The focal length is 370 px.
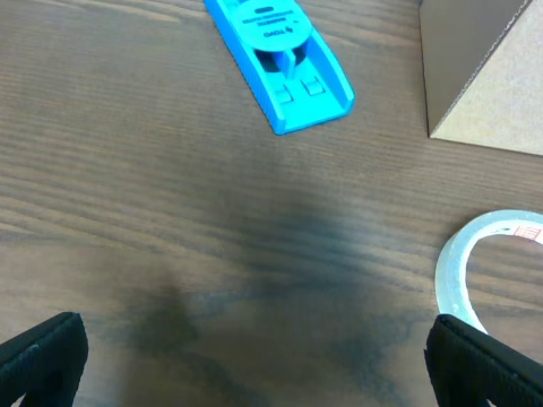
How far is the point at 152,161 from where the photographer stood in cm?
20.8

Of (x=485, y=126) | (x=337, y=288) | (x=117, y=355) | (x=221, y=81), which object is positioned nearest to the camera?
(x=117, y=355)

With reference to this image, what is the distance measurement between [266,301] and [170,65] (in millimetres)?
171

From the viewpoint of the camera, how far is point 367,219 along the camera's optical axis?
0.668 ft

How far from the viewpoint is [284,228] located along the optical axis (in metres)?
0.20

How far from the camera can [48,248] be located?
0.18m

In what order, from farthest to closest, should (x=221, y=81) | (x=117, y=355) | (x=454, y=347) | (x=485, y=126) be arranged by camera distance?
(x=221, y=81)
(x=485, y=126)
(x=117, y=355)
(x=454, y=347)

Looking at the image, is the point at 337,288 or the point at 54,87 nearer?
the point at 337,288

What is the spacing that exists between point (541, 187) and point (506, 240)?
49mm

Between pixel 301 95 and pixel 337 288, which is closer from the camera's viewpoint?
pixel 337 288

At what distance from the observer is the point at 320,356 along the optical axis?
0.17 m

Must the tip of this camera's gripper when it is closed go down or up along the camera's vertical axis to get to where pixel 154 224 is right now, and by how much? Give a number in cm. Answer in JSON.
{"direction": "up", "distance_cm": 2.3}

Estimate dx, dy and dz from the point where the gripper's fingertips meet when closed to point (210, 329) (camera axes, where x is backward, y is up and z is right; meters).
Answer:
(-0.074, -0.024, -0.023)

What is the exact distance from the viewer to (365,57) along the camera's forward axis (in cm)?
26.6

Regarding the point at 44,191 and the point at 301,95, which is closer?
the point at 44,191

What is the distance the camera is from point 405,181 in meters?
0.22

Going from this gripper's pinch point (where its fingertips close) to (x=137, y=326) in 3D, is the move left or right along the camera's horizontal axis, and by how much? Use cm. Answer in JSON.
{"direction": "left", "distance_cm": 5.6}

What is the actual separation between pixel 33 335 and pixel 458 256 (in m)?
0.18

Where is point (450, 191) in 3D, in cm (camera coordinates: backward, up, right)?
(-21.7, 0.7, 10.4)

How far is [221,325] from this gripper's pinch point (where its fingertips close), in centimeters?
8.0

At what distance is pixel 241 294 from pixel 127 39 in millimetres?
199

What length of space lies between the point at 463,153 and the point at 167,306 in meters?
0.20

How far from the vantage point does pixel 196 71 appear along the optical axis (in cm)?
24.5

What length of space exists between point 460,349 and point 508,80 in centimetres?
16.1

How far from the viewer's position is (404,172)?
22.1 cm

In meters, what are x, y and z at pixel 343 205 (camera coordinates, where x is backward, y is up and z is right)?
(-0.206, -0.001, 0.039)

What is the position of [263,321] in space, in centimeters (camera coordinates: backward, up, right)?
(-17.2, -5.6, -0.4)
